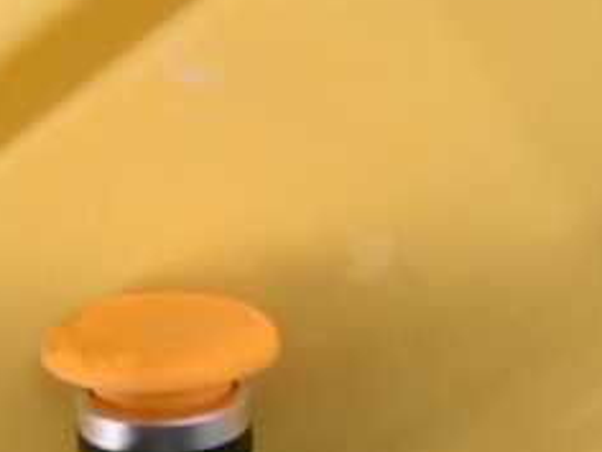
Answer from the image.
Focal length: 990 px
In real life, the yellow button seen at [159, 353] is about 4 centimetres long.
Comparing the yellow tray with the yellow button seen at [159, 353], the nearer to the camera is the yellow button.
